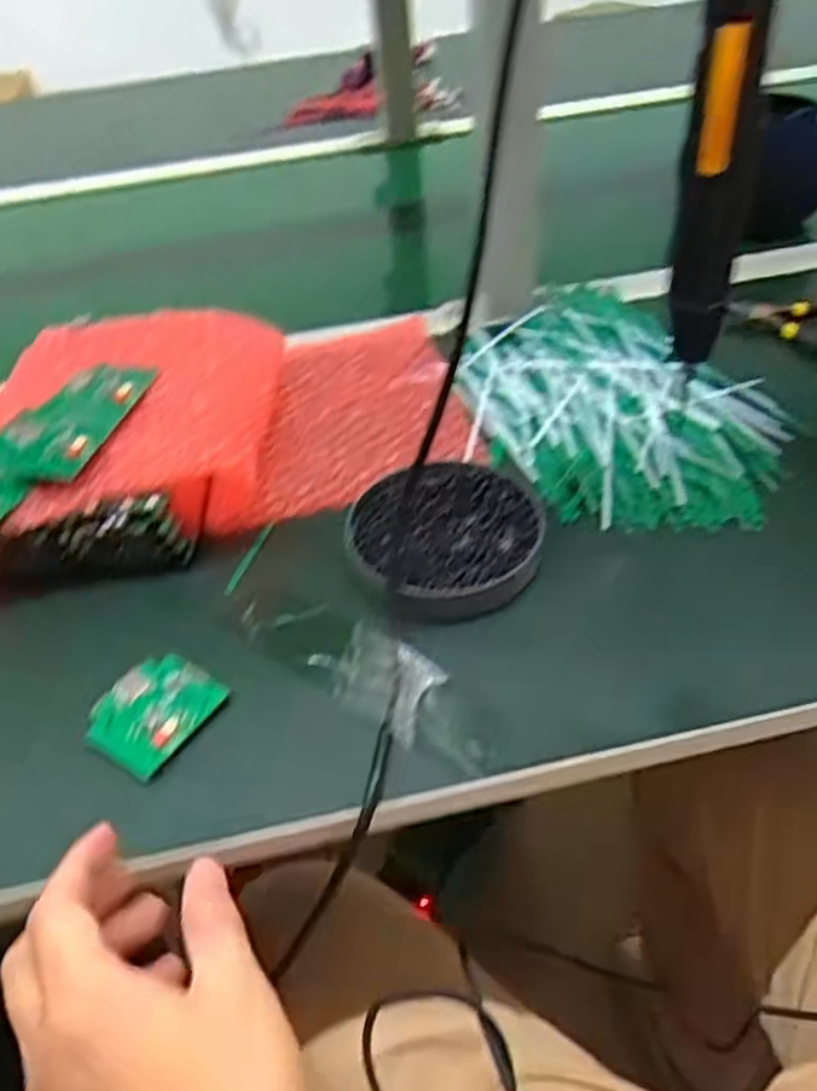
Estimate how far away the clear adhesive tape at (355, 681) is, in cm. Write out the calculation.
Opposite edges: (239, 598), (488, 769)
True size ≈ 16.0 cm
Apparent size = sqrt((488 - 239)^2 + (769 - 598)^2) = 302 px
Focal length ≈ 860 px
Distance = focal length * true size / apparent size = 860 * 16.0 / 302 = 45.6 cm
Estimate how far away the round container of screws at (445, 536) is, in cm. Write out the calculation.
Opposite edges: (345, 541), (543, 541)
True size ≈ 11.8 cm
Apparent size = 543 - 345 = 198 px
Distance = focal length * true size / apparent size = 860 * 11.8 / 198 = 51.3 cm
